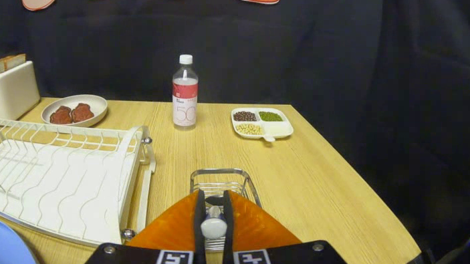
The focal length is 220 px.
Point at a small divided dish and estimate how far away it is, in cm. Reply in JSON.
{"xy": [275, 129], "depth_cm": 50.5}
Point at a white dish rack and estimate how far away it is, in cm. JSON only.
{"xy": [49, 174], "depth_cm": 28.6}
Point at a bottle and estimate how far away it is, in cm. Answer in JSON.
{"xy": [183, 103], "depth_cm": 48.2}
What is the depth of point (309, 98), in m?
0.77
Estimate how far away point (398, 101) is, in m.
0.54
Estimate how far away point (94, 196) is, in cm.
26.4
